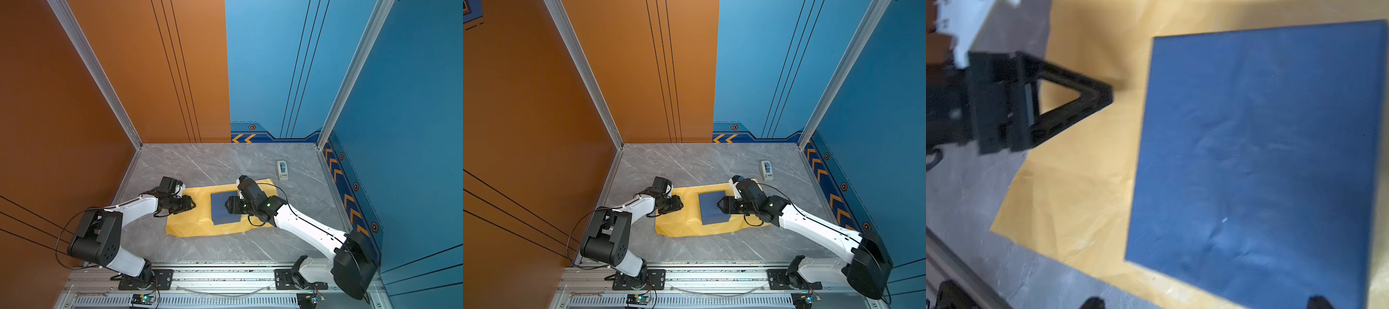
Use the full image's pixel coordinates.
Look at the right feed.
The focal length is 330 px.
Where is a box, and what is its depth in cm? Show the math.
Pixel: (1252, 155)
Opposite edges: (1138, 157), (1377, 177)
Size in pixels = sqrt((1377 - 1138)**2 + (177 - 157)**2) = 240 px
Real size ~ 13.2 cm
Depth = focal length * real size / size in pixels = 330 * 13.2 / 240 = 18.1 cm
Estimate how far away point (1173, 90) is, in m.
0.203
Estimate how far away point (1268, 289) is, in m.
0.157
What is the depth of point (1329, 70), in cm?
15.8
